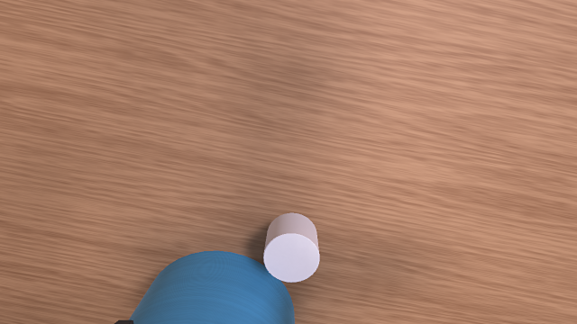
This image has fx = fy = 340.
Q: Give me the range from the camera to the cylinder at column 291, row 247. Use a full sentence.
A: From the viewpoint of this photo, the cylinder at column 291, row 247 is 16.3 cm away.
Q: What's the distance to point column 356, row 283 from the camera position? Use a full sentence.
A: The z-distance from the camera to point column 356, row 283 is 19.5 cm.
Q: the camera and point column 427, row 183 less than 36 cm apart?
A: yep
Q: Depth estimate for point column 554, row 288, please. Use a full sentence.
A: The camera is separated from point column 554, row 288 by 19.3 cm.
